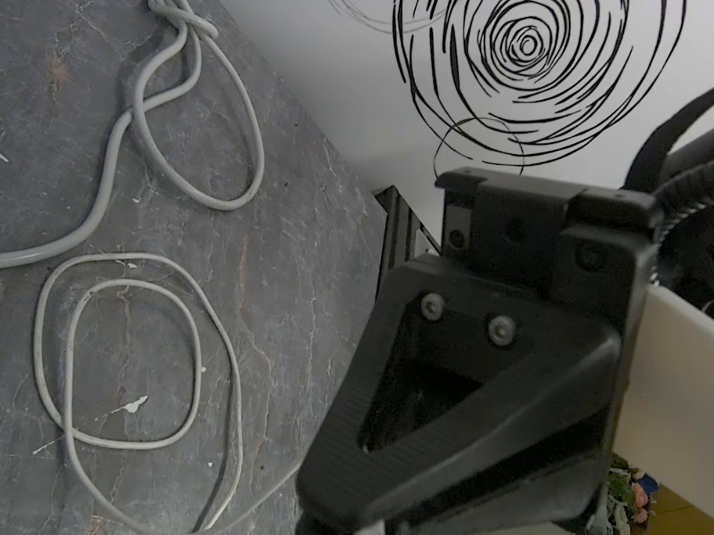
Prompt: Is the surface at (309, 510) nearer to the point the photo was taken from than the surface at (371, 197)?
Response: yes

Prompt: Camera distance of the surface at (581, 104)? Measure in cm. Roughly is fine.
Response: 63 cm

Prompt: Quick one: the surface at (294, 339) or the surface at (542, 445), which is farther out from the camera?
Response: the surface at (294, 339)

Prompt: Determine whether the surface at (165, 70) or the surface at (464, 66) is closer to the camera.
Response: the surface at (165, 70)

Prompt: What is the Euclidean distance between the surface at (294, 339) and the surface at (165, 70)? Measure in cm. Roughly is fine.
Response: 23 cm

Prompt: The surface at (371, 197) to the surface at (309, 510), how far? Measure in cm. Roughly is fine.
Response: 58 cm

